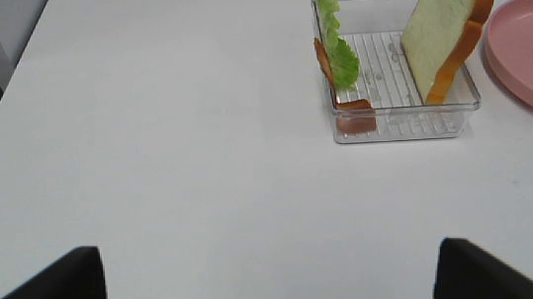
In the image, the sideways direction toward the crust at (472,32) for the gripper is right.
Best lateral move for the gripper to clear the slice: left.
